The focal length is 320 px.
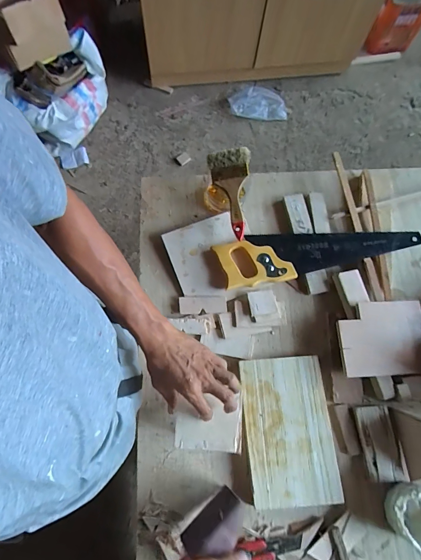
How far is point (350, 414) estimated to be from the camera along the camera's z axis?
56.2 cm

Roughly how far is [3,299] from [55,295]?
5.6 cm

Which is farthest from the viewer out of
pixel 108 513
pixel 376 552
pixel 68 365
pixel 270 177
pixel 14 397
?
pixel 108 513

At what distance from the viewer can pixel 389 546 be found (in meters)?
0.50

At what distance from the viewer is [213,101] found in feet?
5.97

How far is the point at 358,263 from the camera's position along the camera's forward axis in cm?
64.3

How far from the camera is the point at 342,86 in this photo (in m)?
1.97

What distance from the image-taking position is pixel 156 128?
5.912 ft

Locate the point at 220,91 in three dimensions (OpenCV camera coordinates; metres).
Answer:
(0.050, -1.056, 1.849)

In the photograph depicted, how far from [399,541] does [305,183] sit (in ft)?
2.21

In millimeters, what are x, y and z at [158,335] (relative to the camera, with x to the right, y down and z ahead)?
(-74, 78, 434)

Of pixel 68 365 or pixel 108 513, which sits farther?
pixel 108 513

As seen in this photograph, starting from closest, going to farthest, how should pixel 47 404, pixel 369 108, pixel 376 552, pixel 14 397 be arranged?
pixel 14 397, pixel 47 404, pixel 376 552, pixel 369 108

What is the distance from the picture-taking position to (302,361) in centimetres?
57.8

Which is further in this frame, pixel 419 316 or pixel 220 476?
pixel 419 316

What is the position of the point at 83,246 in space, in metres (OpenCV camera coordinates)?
(-0.155, -0.040, 0.383)

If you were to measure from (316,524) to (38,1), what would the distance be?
1794 mm

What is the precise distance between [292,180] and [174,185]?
260mm

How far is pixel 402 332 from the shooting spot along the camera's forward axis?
1.967 ft

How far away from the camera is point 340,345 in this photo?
573 mm

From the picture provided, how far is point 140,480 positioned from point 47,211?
448 millimetres

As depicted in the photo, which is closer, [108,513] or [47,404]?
[47,404]

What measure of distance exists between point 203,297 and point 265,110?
1599 mm
